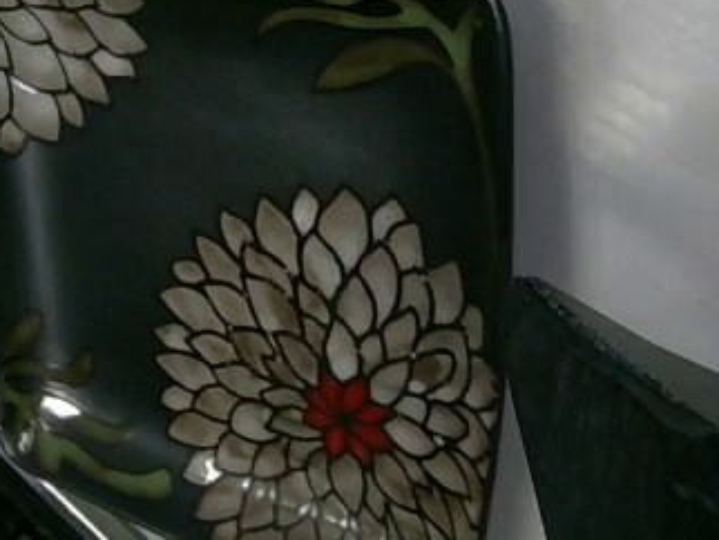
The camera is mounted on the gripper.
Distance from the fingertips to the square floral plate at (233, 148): 105 millimeters.
